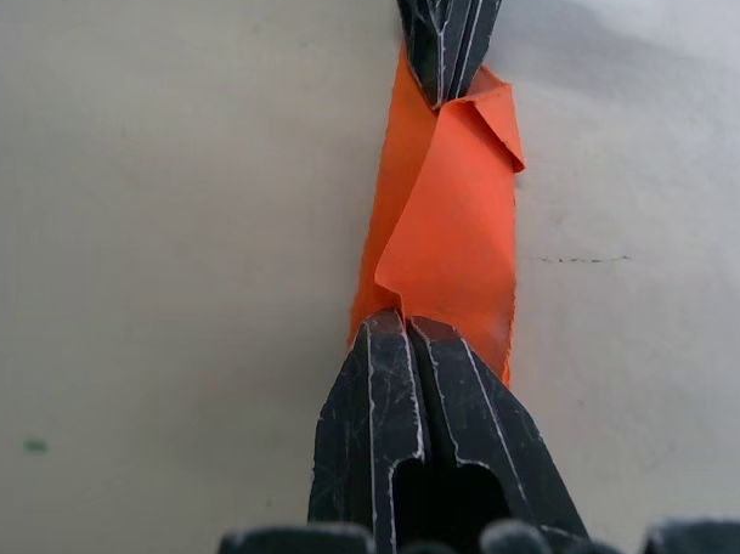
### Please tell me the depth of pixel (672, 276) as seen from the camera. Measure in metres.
That's 0.134m.

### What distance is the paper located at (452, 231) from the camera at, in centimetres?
Depth: 11.3cm.

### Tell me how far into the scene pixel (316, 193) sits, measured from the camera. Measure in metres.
It's roughly 0.119m from the lens.

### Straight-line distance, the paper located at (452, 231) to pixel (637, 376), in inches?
About 2.3in, straight-line.

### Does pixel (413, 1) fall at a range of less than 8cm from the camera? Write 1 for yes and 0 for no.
0

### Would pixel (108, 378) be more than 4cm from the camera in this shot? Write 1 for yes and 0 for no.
1

